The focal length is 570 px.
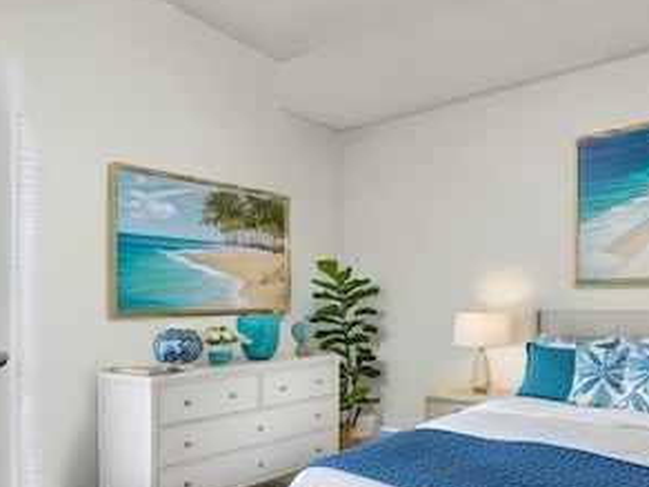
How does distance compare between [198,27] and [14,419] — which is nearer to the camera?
[14,419]

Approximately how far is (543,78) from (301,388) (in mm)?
2618

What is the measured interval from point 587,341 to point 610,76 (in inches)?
65.8

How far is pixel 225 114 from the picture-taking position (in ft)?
13.0

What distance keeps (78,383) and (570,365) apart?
2.71 metres

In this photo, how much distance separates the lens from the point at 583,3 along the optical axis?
3113 millimetres

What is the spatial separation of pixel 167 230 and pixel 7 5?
1.36 m

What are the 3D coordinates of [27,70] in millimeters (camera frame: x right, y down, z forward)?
(-1477, -842, 2901)

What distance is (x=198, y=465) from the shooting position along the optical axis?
292 centimetres

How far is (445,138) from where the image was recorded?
4.45m

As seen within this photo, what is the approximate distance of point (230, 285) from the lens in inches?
151

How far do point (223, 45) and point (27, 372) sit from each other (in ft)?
8.02

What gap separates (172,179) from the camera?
11.6 feet

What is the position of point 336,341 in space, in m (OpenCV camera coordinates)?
(0.09, 0.79, 4.48)

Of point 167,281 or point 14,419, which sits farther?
point 167,281

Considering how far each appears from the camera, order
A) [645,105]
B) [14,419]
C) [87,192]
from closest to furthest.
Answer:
[14,419]
[87,192]
[645,105]

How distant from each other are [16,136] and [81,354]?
3.73 feet

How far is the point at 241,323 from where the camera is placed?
3520mm

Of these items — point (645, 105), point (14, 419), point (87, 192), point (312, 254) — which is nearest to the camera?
point (14, 419)

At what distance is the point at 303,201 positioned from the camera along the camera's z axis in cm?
458

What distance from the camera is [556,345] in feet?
11.0

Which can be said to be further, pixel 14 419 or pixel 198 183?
pixel 198 183

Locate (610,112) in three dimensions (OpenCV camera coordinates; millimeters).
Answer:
(1790, -800, 3764)
